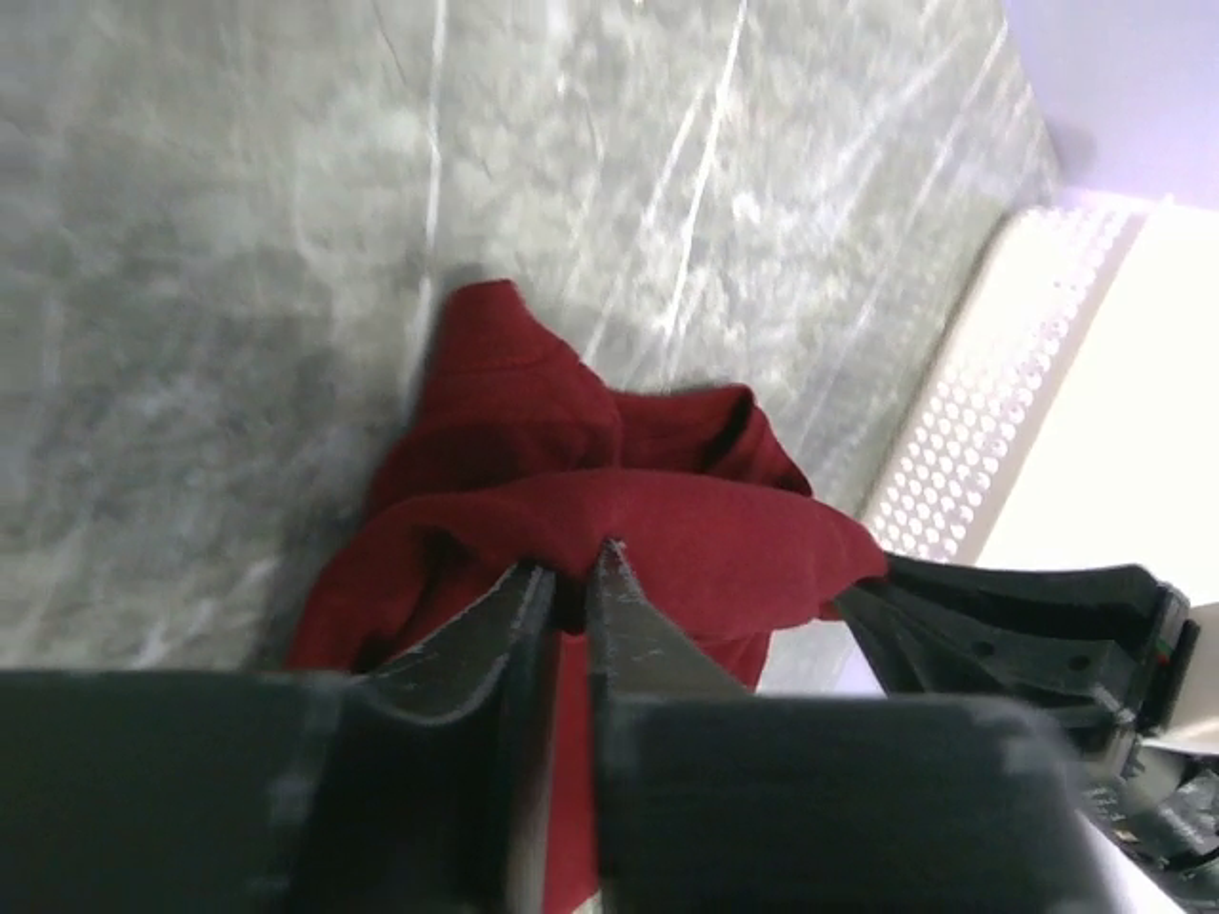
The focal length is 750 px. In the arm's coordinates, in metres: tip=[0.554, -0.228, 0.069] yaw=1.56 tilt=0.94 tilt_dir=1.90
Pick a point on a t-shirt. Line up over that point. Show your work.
T-shirt: at (629, 503)
Going straight down, the gripper lands at: (439, 473)
Error right in the image ≈ 0.019 m
Error up in the image ≈ -0.001 m
Image right, in the arm's axes = (cos(yaw), sin(yaw)) = (cos(1.56), sin(1.56)) = (0.011, 1.000)
Image up, in the arm's axes = (-sin(yaw), cos(yaw)) = (-1.000, 0.011)
Move = error right * image right + error up * image up = 0.019 * (0.011, 1.000) + (-0.001) * (-1.000, 0.011) = (0.001, 0.019) m
Target = tip + move = (0.554, -0.228) + (0.001, 0.019) = (0.555, -0.209) m
Length of the move = sqrt(0.001^2 + 0.019^2) = 0.019 m
Lined up before moving (within 0.02 m)? 0.019 < 0.02, so yes
